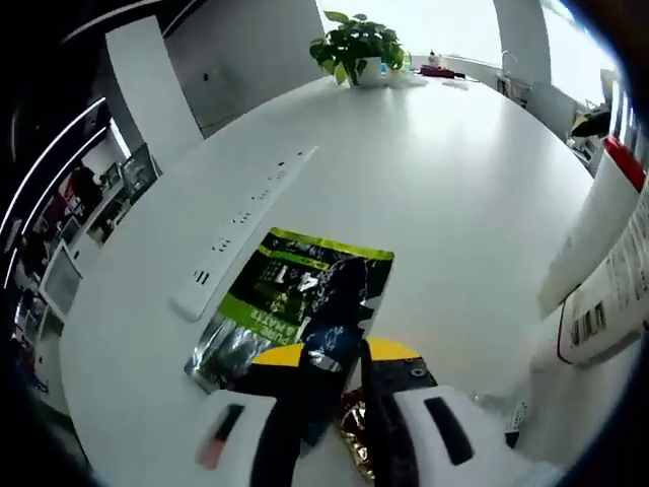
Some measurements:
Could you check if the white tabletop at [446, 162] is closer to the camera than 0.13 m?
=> no
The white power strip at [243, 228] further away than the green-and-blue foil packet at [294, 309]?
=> yes
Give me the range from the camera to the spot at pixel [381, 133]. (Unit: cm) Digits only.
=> 31.1
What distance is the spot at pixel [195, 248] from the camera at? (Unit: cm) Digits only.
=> 22.2
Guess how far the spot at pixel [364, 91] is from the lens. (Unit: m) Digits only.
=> 0.588
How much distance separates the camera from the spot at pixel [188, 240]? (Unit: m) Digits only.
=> 0.236
